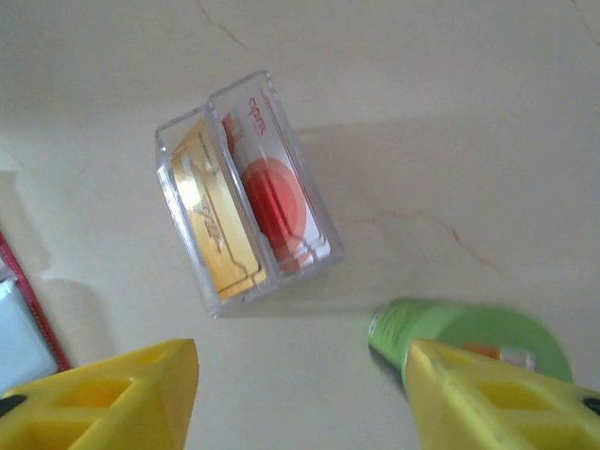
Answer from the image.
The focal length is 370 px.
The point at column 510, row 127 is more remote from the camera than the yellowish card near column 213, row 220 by 4.2 centimetres.
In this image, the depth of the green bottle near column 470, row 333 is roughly 12.5 centimetres.
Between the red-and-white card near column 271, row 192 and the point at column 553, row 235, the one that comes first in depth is the red-and-white card near column 271, row 192.
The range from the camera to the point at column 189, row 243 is 22.9 centimetres.
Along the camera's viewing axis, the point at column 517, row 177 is 23.8 centimetres out.
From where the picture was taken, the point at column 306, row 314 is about 22.4 centimetres away.
